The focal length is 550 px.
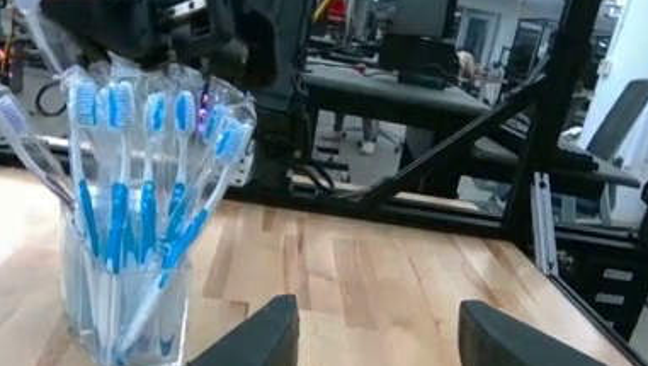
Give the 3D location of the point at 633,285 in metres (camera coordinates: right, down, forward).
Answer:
(0.511, 0.169, 0.890)

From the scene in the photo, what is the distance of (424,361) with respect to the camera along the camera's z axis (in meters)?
0.366

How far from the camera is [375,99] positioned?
1.049 meters

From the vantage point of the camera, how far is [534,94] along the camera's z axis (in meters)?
0.684

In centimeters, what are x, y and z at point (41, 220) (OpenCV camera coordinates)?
(-23.9, 3.2, 46.6)

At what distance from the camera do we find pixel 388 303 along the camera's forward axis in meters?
0.431

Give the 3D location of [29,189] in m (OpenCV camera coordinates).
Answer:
(-0.274, 0.007, 0.515)

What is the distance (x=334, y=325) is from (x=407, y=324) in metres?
0.058

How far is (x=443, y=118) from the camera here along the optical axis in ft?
3.502

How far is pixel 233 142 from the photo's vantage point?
0.963ft

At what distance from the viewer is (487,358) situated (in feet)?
0.290

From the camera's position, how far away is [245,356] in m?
0.078

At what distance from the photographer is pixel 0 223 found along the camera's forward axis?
44.8 cm

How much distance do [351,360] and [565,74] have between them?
0.484 meters
